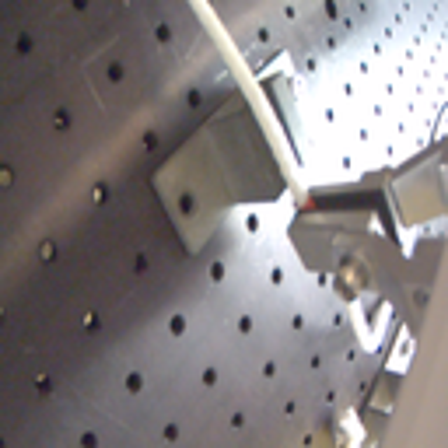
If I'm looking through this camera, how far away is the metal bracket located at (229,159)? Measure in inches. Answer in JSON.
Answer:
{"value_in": 5.6}
